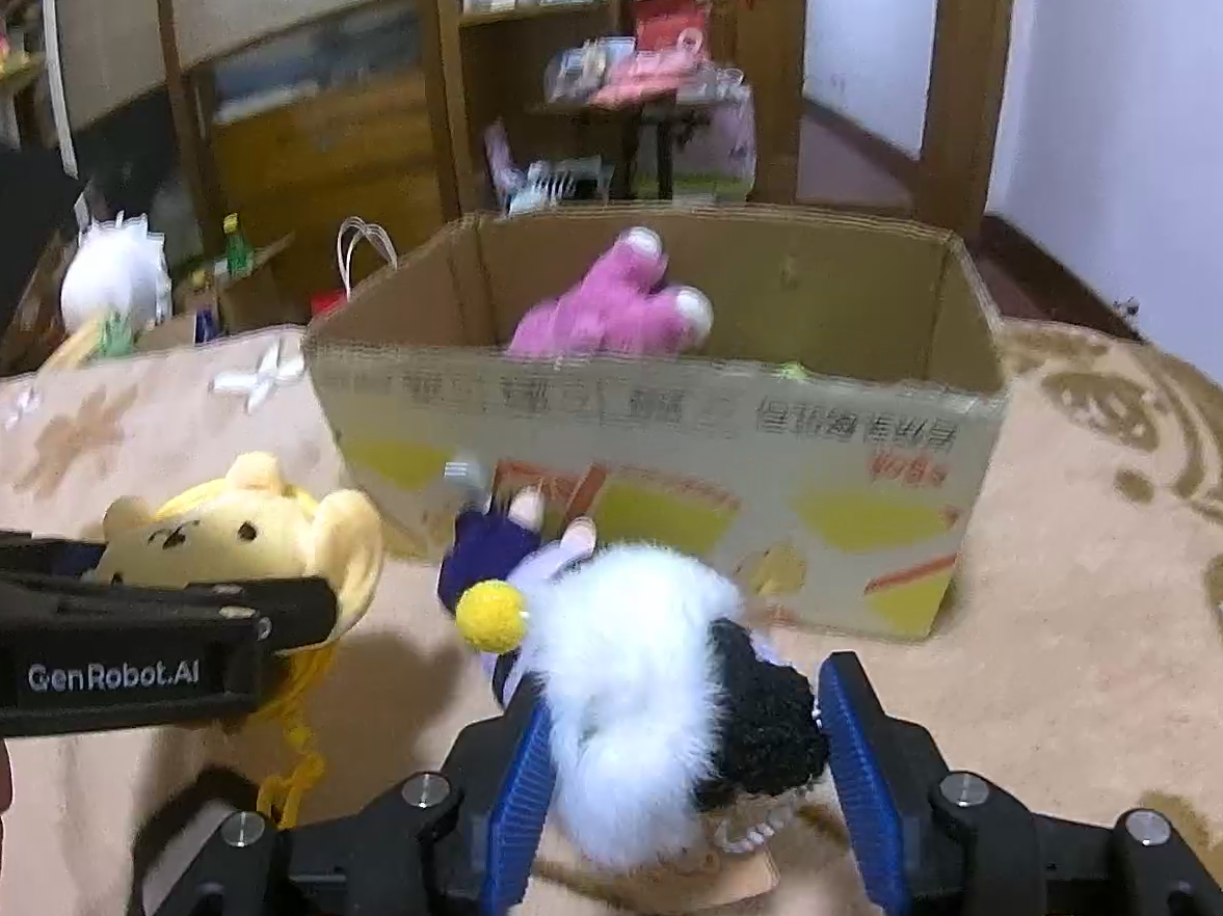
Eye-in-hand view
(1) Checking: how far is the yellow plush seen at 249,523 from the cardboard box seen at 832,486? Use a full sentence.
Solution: Measured in 3D, the distance from the yellow plush seen at 249,523 to the cardboard box seen at 832,486 is 6.7 in.
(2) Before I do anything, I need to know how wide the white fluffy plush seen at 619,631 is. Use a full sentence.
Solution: The true width of the white fluffy plush seen at 619,631 is 1.1 in.
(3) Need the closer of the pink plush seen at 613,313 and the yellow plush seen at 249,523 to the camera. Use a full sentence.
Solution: Of the pink plush seen at 613,313 and the yellow plush seen at 249,523, the lower depth value goes to the yellow plush.
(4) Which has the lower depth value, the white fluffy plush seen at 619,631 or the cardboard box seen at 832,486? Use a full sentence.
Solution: Between the white fluffy plush seen at 619,631 and the cardboard box seen at 832,486, the lens is nearest to the white fluffy plush.
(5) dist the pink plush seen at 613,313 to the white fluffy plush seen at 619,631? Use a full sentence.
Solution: The white fluffy plush seen at 619,631 lies at a distance from the pink plush seen at 613,313 of about 7.9 in.
